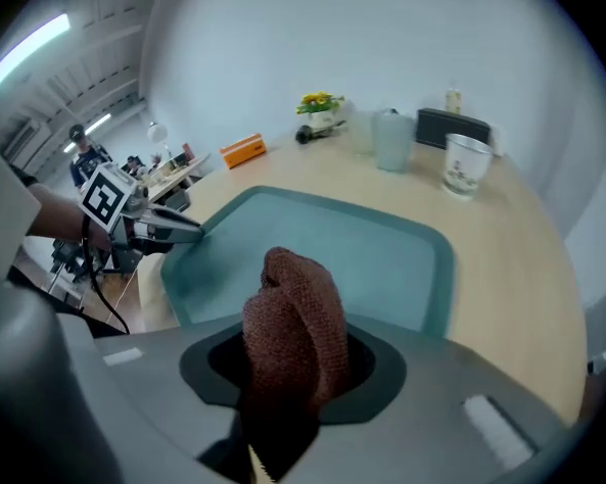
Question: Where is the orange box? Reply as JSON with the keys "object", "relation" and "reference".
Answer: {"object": "orange box", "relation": "on", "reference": "table"}

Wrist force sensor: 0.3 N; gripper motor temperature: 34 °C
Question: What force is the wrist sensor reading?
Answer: The wrist force sensor reads 0.3 N.

Question: What's nearer the camera in this picture, the surface at [293, 369] or the surface at [220, 296]? Tell me briefly.
Answer: The surface at [293, 369] is in front.

Question: Identify whichever of the maroon cloth located at [296, 319] and the surface at [418, 252] lies farther from the camera. Tell me briefly.
Answer: The farther one is the surface at [418, 252].

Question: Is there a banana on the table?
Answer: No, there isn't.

Question: quick q: the surface at [393, 119] under 8 centimetres from the cam?
Answer: no

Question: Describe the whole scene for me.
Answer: A gripper holds a bunched-up brown cloth near a pale wooden table with a tray on it. Cups, a small box and a pot of yellow flowers sit toward the back of the table, against a white wall. To the left, a second gripper reaches in, and people and desks are visible in the room behind.

